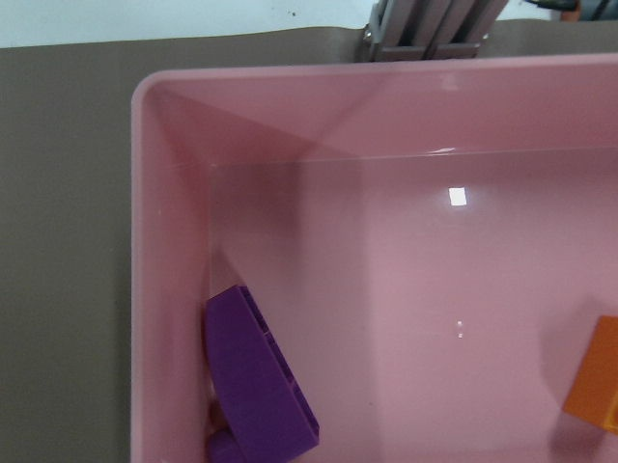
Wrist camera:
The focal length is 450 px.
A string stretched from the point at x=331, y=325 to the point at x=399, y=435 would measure 0.075m.
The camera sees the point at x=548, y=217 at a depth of 0.283m.
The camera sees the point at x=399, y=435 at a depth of 0.264m.
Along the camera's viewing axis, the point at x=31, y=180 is 0.284m out.
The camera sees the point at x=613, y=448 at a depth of 0.265m.
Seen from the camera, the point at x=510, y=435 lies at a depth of 0.265m.
